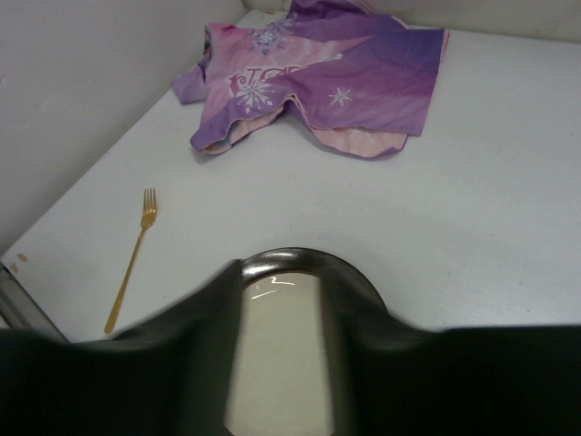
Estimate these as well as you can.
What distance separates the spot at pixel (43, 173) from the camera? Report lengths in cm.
61.8 cm
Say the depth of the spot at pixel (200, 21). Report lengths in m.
0.739 m
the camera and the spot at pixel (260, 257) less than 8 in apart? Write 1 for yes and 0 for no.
0
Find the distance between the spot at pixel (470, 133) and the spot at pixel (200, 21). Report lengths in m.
0.581 m
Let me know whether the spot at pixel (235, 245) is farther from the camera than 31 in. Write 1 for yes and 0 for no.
0
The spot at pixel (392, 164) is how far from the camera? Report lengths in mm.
456 mm
